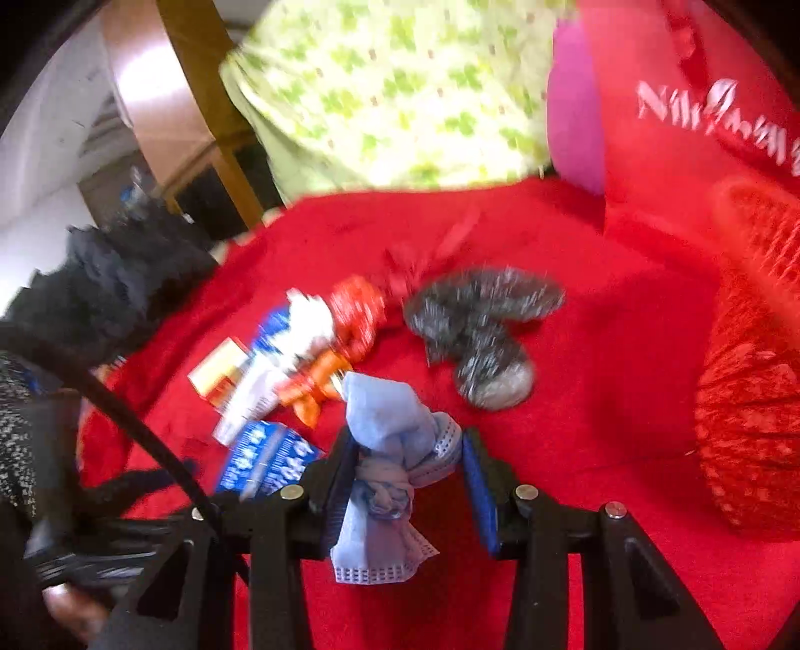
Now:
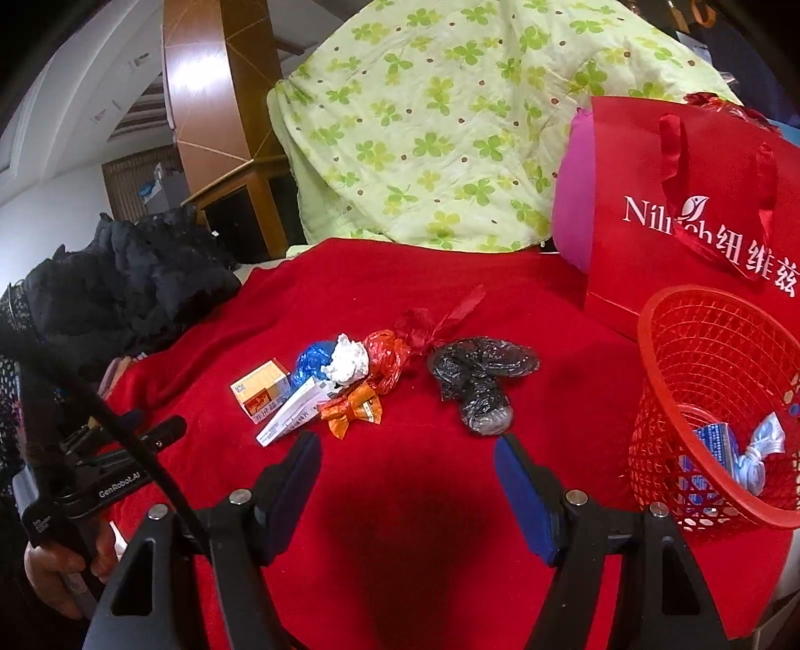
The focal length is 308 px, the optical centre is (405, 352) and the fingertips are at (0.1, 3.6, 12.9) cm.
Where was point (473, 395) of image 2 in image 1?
[471, 353]
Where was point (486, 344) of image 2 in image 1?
[485, 279]
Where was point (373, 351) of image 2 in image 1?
[338, 308]
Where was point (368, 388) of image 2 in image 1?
[335, 358]
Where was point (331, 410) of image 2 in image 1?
[291, 392]
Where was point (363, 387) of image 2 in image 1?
[328, 357]
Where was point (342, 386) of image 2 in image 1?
[304, 359]
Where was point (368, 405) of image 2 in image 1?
[338, 379]
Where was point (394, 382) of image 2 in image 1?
[367, 344]
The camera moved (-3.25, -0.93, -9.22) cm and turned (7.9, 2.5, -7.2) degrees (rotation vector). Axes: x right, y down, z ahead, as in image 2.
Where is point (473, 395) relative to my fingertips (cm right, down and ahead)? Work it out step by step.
In image 1: (471, 353)
Lens distortion: too large to triangulate
Estimated depth ≈ 28.6 cm
Right of the camera ≈ 6.5 cm
Down from the camera ≈ 4.1 cm
Offset = (right, down, depth) - fingertips = (6.5, 4.1, 28.6) - (0.1, 3.6, 12.9) = (6.4, 0.5, 15.7) cm
If I closed now, would that point be between the fingertips? no
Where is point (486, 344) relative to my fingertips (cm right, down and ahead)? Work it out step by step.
In image 1: (485, 279)
Lens distortion: too large to triangulate
Estimated depth ≈ 32.6 cm
Right of the camera ≈ 8.8 cm
Down from the camera ≈ -0.8 cm
Offset = (right, down, depth) - fingertips = (8.8, -0.8, 32.6) - (0.1, 3.6, 12.9) = (8.7, -4.4, 19.7) cm
If I closed now, would that point be between the fingertips? no
